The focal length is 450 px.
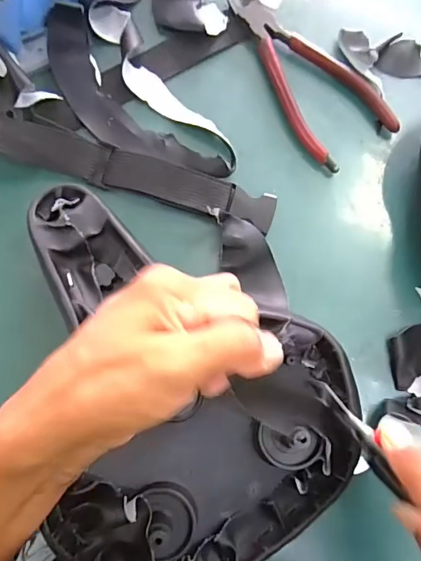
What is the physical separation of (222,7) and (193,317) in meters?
0.272

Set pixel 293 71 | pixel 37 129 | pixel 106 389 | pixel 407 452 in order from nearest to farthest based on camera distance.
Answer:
pixel 106 389, pixel 407 452, pixel 37 129, pixel 293 71

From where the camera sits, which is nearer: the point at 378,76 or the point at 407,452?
the point at 407,452

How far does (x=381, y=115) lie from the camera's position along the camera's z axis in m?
0.348

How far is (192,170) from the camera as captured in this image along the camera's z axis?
327 mm

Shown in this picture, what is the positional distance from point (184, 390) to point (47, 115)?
236 mm

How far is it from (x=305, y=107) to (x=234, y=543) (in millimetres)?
308

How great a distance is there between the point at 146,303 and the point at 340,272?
202 mm

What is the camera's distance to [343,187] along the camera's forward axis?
13.55 inches

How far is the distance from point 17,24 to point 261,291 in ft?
0.764

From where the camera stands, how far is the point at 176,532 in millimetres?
241

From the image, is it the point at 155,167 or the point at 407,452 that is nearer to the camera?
the point at 407,452

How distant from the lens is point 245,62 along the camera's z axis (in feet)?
1.148

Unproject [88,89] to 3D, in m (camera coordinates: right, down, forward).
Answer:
(-0.085, -0.132, 0.333)

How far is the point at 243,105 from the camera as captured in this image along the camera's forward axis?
0.344m

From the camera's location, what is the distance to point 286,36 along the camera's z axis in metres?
0.349

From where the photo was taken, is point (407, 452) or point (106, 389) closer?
point (106, 389)

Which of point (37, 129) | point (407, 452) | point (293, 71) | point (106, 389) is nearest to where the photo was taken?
point (106, 389)

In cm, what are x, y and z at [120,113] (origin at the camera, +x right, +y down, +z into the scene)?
(-6.4, -11.7, 33.6)

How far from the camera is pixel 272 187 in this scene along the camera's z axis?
338 millimetres

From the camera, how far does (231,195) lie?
12.75 inches

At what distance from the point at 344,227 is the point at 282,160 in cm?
6.8

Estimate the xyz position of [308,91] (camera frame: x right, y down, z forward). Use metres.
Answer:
(0.075, -0.142, 0.354)
